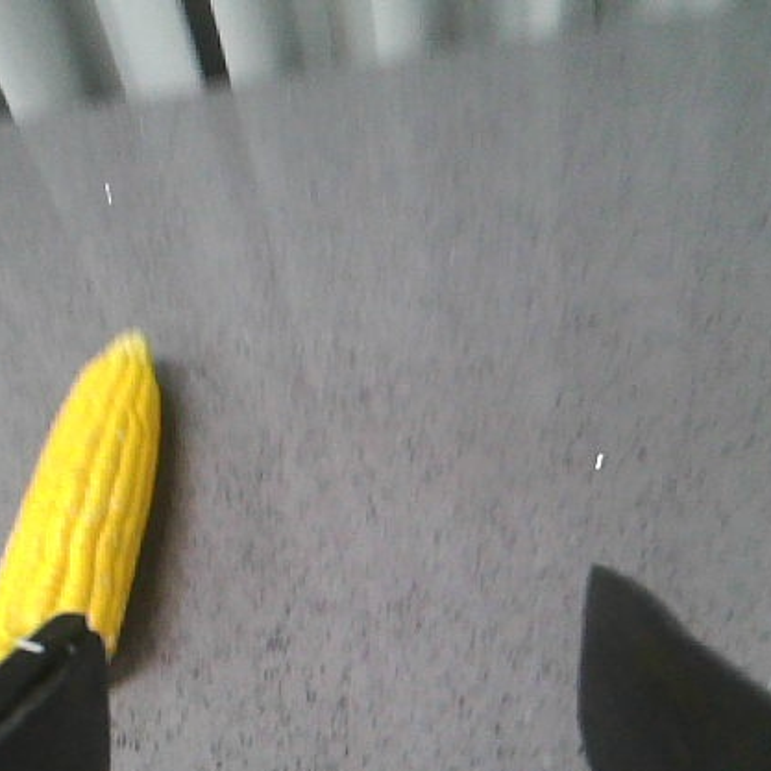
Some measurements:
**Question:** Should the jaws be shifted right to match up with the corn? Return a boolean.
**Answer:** False

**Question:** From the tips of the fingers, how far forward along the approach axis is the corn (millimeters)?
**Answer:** 192 mm.

